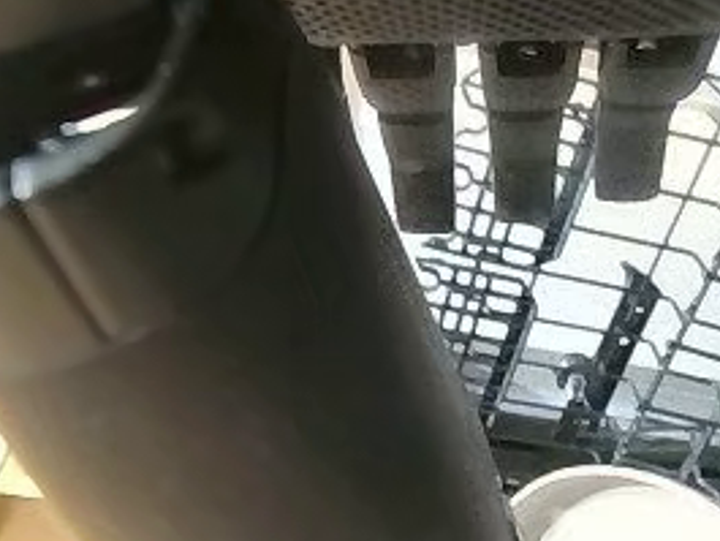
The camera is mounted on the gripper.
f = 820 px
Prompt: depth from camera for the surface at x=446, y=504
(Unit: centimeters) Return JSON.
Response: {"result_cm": 6.9}

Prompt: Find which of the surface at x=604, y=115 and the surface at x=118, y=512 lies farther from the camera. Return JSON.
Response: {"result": "surface at x=604, y=115"}

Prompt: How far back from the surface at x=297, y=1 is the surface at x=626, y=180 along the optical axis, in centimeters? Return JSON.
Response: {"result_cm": 8.3}

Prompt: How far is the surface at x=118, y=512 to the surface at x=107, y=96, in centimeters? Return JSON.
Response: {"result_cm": 3.0}

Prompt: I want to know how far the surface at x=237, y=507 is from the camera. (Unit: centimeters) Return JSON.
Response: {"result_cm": 6.1}

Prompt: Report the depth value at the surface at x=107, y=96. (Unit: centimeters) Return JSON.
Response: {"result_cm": 5.4}

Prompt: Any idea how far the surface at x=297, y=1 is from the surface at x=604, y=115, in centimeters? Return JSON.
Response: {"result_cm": 8.6}

